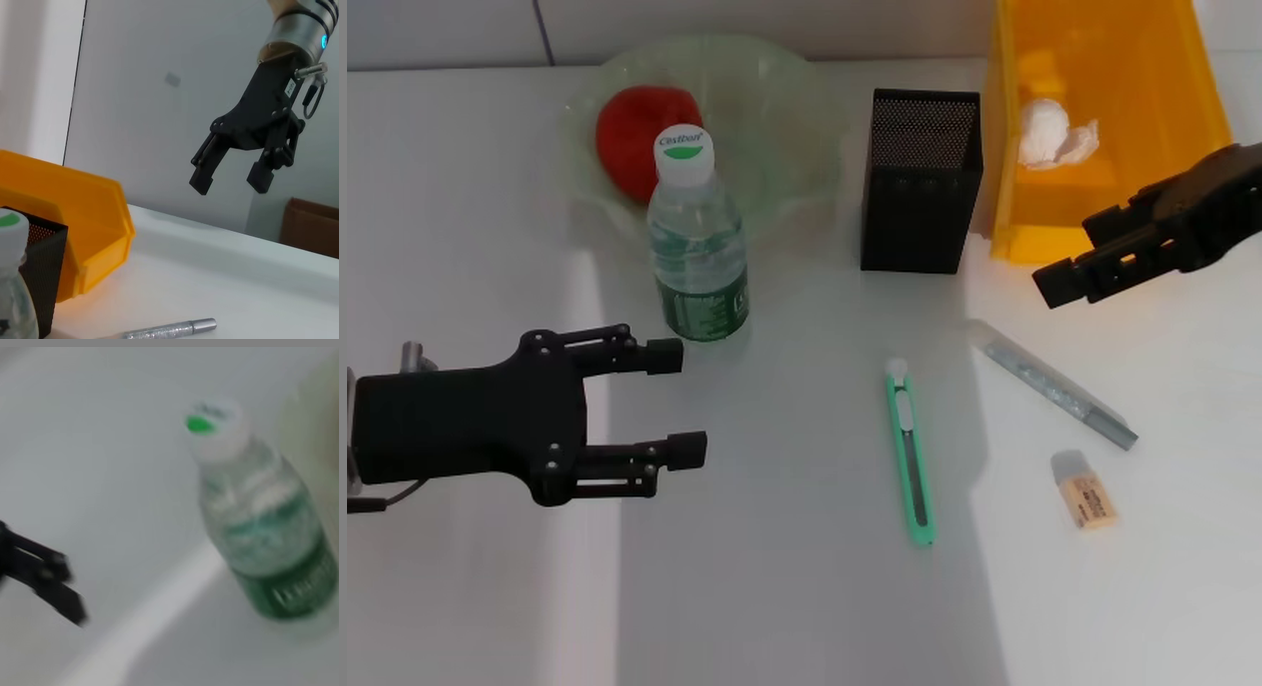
Depth of the surface at (337, 374) from the viewer?
507 mm.
how much further back is the surface at (144, 404) compared to the bottle at (261, 526)
313 mm.
How far is the surface at (131, 523) located from the bottle at (261, 526)?
223 mm.
Which of these two is further from the camera: the surface at (131, 523), the surface at (274, 585)?
The surface at (131, 523).
